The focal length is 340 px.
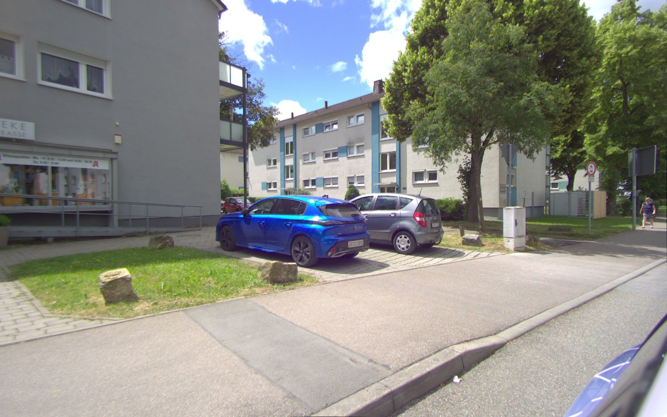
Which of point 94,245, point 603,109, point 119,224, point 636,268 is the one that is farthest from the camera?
point 603,109

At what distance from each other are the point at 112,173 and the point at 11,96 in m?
3.30

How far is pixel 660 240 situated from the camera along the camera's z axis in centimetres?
1310

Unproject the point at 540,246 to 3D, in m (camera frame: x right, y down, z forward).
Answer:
(6.45, 1.23, 10.55)

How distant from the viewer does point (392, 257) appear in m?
8.56

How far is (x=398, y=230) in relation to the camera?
9586 mm

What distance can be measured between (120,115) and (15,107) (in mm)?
2916

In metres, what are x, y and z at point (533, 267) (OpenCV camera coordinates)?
(4.49, 1.33, 7.56)

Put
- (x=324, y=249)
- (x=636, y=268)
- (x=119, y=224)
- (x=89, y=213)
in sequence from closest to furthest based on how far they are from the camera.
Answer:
(x=324, y=249) → (x=636, y=268) → (x=89, y=213) → (x=119, y=224)

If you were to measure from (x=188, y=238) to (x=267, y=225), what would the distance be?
4038 mm

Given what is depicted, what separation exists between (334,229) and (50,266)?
5.27 m

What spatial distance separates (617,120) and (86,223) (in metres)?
35.0

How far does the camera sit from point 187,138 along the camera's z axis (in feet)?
48.2

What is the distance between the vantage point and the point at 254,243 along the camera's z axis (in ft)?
26.6

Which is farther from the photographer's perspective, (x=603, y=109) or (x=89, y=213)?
(x=603, y=109)

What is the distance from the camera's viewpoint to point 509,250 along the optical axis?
973 cm

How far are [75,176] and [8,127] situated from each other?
8.87 ft

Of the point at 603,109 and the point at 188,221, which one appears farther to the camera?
the point at 603,109

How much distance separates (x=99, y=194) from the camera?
1196 cm

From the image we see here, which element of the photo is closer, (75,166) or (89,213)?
(89,213)

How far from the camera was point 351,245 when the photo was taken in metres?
7.28

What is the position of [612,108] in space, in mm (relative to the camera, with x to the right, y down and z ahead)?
(23568, -7665, 28664)

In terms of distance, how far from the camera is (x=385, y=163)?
1181 inches
